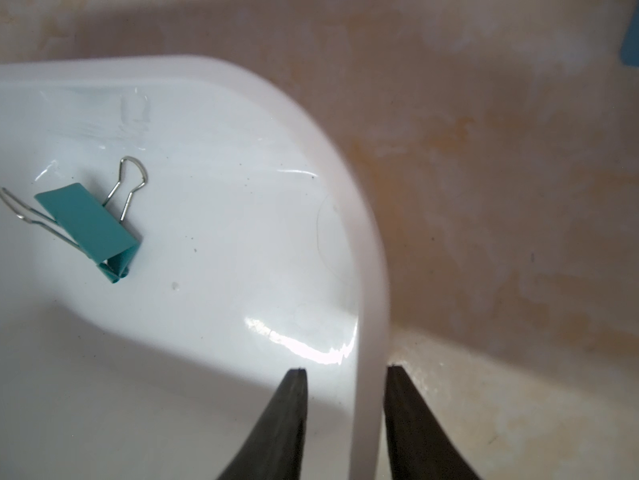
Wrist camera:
measured fingertip distance to the teal binder clip at x=101, y=239: 15.1 centimetres
